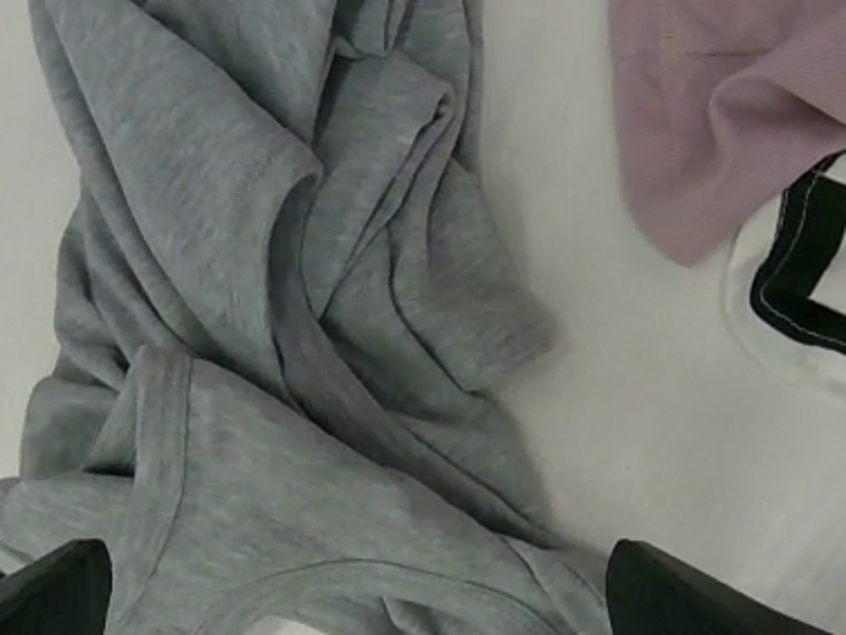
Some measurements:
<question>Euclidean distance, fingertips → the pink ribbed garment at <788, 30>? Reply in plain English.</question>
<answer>Looks like 22.5 cm.</answer>
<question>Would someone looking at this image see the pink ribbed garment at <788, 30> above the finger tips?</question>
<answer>Yes.</answer>
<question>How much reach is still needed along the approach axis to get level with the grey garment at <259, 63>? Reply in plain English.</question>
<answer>Still 17.4 cm.</answer>
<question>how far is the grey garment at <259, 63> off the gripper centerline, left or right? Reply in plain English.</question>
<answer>2.9 cm left, roughly.</answer>
